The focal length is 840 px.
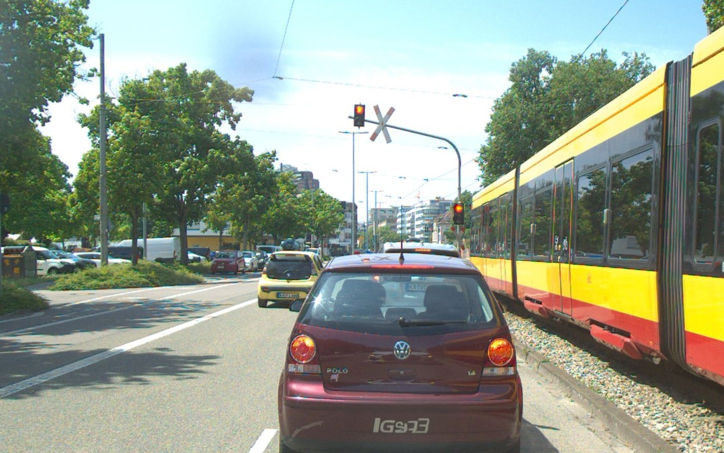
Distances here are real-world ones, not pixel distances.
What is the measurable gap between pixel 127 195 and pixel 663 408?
33965mm

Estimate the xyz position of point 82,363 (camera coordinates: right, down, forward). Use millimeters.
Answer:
(-3624, 1700, 11038)

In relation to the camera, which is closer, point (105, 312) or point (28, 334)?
point (28, 334)

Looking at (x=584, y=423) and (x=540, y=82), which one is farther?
(x=540, y=82)

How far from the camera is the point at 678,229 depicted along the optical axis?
8.05 meters

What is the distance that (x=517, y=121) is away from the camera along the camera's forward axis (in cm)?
7070

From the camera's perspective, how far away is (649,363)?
35.1ft

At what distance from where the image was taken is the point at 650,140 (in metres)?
9.12

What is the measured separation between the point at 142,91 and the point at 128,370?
32.8 meters

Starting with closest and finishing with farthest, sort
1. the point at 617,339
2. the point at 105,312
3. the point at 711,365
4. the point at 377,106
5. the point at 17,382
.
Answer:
the point at 711,365 → the point at 17,382 → the point at 617,339 → the point at 105,312 → the point at 377,106

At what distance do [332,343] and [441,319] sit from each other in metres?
1.04

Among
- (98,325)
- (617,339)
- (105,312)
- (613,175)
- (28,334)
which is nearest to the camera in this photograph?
(617,339)

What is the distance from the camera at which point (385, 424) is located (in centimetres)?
497

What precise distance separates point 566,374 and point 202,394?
13.8 feet

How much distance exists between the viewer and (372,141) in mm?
29905

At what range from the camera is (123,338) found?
561 inches

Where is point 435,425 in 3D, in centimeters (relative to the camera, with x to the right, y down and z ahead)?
(45, 116, 507)

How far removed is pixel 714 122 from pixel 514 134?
6651 cm

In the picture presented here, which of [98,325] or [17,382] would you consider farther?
[98,325]

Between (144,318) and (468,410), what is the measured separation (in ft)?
48.1

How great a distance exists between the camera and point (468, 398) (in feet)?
16.9

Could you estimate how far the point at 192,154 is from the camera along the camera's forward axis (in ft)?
170

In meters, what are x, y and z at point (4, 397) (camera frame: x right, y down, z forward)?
(-3.58, 1.64, 8.57)
